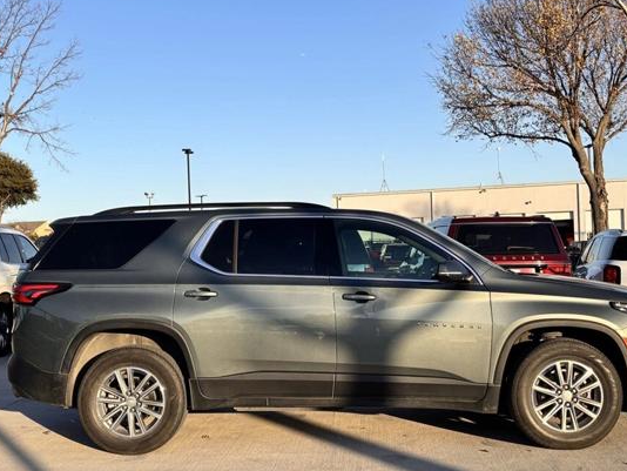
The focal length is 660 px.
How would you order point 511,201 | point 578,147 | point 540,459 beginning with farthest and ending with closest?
point 511,201 > point 578,147 > point 540,459

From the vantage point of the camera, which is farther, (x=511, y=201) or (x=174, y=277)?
(x=511, y=201)

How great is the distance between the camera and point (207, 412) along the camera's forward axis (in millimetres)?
6371

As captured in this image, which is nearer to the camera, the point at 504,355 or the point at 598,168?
the point at 504,355

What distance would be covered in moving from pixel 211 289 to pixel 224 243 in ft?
1.36

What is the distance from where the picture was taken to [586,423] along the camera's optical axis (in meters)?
5.05

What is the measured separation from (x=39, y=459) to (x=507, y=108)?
19.8 metres

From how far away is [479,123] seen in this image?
2250 cm

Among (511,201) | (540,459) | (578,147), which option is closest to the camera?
(540,459)

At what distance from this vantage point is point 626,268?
878 centimetres

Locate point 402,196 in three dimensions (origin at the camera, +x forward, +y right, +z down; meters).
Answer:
(54.58, 7.37, -3.22)

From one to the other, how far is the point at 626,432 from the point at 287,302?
121 inches

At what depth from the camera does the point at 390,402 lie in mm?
5072

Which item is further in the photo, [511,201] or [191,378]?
[511,201]

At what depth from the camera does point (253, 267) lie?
5.25 metres

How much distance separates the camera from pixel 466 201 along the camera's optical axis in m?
52.6

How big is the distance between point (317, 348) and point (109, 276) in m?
1.75

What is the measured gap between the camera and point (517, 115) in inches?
877

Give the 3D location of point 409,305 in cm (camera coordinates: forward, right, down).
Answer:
(502, 73, 54)

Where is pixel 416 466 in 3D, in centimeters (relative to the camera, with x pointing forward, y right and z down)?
(478, 74, 167)

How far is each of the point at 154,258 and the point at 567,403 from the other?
11.2ft

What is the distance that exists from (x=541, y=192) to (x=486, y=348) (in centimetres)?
4863

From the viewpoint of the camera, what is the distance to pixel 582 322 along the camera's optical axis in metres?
4.98
